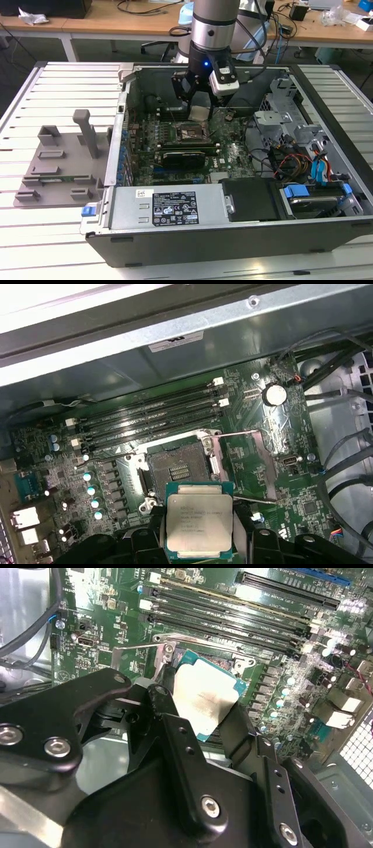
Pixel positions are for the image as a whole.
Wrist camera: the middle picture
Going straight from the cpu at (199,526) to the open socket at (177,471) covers 3.8 inches.
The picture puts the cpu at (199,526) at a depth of 5.7 inches.
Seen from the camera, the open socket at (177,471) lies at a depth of 9.4 inches.
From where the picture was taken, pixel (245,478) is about 9.5 inches away.
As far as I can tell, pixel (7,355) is 3.4 inches from the camera.
